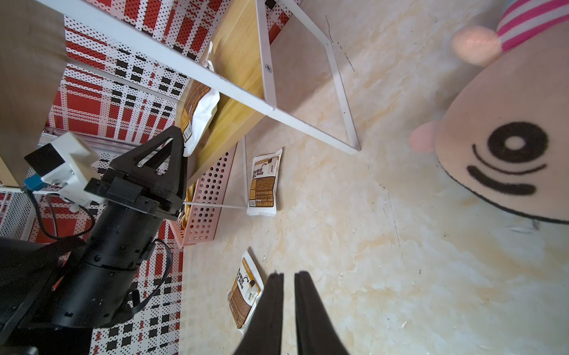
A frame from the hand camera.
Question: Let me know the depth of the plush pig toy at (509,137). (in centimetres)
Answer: 11.0

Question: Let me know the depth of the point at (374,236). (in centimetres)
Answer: 24.5

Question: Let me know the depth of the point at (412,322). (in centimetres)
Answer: 20.5

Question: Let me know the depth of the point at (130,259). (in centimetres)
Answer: 21.8

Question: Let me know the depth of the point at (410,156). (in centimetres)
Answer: 22.8

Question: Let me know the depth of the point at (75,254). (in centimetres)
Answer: 20.2

